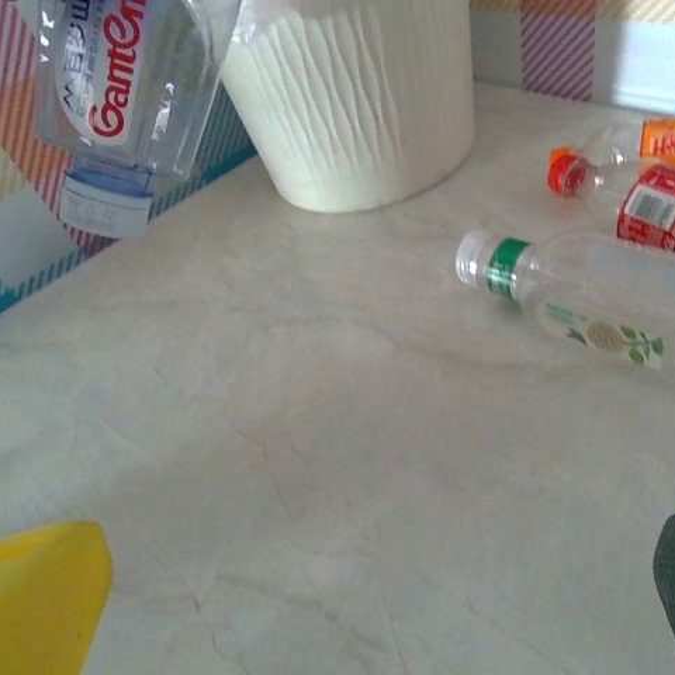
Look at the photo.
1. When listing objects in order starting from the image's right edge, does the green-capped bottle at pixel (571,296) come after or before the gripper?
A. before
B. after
A
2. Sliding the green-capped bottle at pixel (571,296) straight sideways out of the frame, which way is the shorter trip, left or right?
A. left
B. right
B
